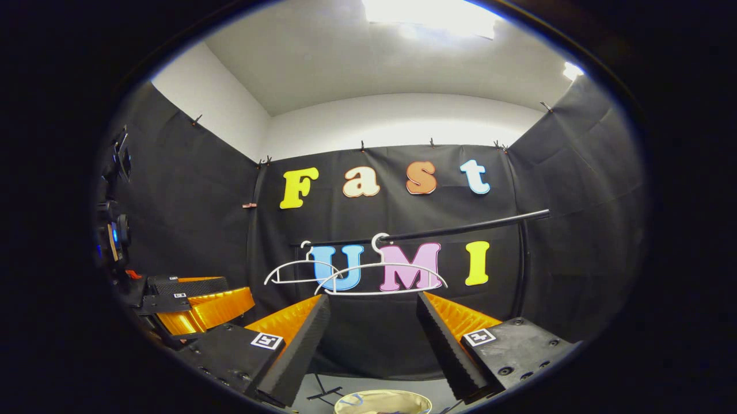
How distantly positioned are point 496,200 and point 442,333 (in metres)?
1.232

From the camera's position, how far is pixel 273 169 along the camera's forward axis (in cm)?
122.3

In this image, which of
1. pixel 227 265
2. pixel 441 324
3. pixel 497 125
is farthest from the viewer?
pixel 497 125

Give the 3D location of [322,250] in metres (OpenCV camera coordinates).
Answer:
(-0.276, 0.256, 1.023)

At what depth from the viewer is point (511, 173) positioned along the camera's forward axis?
41.81 inches

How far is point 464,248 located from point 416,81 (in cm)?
225.8

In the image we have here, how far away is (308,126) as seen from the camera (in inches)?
71.05

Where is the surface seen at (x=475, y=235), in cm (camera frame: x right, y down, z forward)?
(62.5, 15.9, 94.9)

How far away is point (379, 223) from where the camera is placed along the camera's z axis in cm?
105.2

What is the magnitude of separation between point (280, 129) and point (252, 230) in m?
1.554

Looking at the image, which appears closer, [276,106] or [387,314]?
[387,314]

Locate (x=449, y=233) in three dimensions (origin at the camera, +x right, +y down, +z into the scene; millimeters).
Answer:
(179, 54, 379)

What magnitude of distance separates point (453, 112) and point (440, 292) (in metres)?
2.148

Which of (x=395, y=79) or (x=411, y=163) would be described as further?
(x=395, y=79)

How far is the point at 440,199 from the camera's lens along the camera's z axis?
106.3 centimetres

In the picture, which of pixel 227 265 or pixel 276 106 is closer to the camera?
pixel 227 265

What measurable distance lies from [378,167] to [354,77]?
62.09 inches

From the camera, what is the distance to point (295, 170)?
3.960ft

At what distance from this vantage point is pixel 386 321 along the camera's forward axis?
35.59 inches

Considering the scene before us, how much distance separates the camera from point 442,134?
5.288ft

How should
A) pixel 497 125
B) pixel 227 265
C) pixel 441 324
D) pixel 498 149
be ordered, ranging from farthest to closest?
pixel 497 125, pixel 498 149, pixel 227 265, pixel 441 324

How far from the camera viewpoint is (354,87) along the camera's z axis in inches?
70.49

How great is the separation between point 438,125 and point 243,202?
1.976 metres
